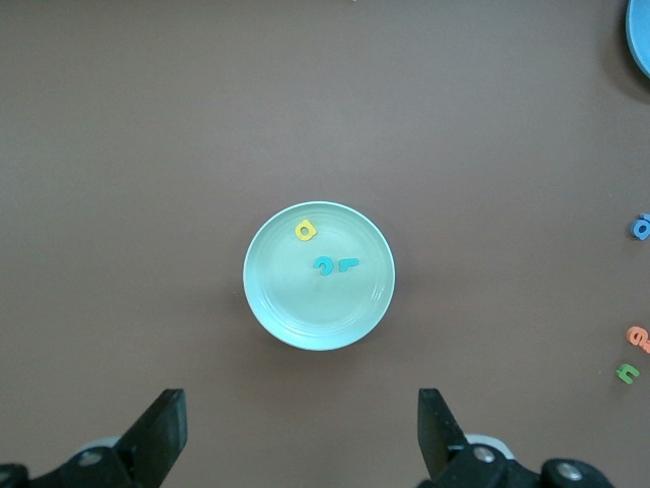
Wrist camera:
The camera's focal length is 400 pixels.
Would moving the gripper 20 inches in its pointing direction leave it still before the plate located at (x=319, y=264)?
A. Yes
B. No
B. No

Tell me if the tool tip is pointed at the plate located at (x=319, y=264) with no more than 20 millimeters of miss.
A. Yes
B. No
A. Yes

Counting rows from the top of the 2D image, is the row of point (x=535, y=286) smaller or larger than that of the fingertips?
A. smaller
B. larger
A. smaller

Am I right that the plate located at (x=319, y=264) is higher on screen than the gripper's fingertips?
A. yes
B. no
A. yes

